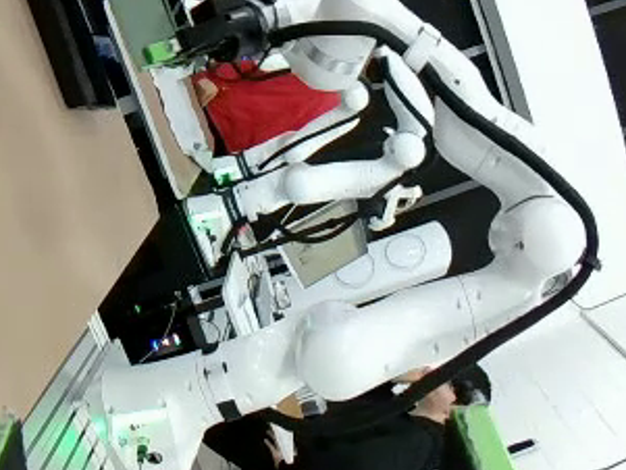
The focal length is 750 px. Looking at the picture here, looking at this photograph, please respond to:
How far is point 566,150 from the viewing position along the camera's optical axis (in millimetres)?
4954

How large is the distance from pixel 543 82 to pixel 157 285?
11.742 feet

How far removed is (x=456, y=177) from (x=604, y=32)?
1487mm

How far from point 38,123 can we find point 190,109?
1.925 meters

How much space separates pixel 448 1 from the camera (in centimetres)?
493.5

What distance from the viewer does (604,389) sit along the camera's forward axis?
4.210 metres

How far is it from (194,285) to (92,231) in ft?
4.256

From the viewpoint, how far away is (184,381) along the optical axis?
1.033 m

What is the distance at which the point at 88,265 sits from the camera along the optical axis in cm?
75.6

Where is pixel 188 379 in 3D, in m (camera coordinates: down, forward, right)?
(0.204, 1.038, -0.173)

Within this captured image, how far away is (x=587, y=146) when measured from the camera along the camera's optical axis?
194.99 inches

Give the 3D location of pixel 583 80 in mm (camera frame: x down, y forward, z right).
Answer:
(-1033, 4833, 1848)

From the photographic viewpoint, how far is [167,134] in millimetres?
2184

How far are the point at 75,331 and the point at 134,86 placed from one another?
1416mm

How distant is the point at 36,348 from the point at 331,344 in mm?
507

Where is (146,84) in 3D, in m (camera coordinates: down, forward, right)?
(-0.437, 2.116, -0.478)

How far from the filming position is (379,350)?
100.8 cm

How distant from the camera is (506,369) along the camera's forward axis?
491.1 centimetres
